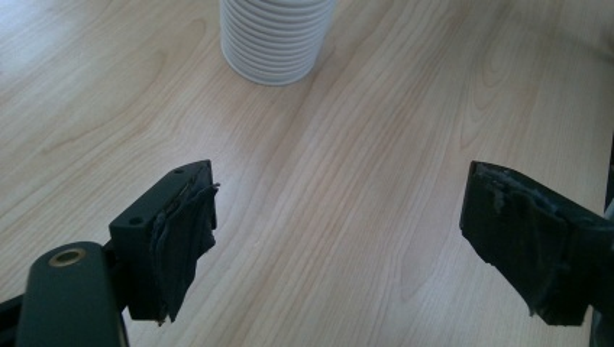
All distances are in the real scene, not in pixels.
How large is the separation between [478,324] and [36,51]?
0.330 metres

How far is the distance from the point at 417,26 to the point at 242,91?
0.178 m

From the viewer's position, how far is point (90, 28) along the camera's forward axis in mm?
215

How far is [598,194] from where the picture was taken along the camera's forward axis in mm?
258

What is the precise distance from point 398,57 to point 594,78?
0.216 meters

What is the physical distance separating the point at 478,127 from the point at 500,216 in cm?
21.7

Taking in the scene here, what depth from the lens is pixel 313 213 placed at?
0.654 ft

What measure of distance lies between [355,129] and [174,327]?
0.167 meters

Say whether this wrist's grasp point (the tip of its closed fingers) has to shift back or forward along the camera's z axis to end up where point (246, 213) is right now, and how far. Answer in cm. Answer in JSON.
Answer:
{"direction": "forward", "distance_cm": 7.9}

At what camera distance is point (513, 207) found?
64 millimetres

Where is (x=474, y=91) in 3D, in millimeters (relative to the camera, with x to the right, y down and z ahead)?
(144, -71, 270)

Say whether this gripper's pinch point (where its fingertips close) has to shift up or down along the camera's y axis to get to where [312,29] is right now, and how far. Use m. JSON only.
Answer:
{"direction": "up", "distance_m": 0.090}

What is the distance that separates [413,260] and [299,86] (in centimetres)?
14.6

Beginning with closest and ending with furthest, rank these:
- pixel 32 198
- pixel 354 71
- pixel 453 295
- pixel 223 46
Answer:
pixel 32 198, pixel 453 295, pixel 223 46, pixel 354 71

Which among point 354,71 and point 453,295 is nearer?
point 453,295

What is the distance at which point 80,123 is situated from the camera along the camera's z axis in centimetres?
19.0

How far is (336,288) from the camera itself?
18.5 cm

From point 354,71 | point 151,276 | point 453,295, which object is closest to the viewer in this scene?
point 151,276

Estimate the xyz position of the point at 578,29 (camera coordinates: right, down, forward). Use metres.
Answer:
(0.295, -0.157, 0.340)

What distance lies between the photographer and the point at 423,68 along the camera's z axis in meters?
0.268

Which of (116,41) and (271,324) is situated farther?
(116,41)

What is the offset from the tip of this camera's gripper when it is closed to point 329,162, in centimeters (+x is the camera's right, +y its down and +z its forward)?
(0.5, -1.0, 10.4)

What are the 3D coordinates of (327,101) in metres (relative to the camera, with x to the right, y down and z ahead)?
(0.016, -0.054, 0.234)

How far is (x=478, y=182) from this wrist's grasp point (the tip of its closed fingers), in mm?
47

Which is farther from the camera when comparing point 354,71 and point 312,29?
point 354,71

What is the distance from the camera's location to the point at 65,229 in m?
0.167

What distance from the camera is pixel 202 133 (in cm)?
20.4
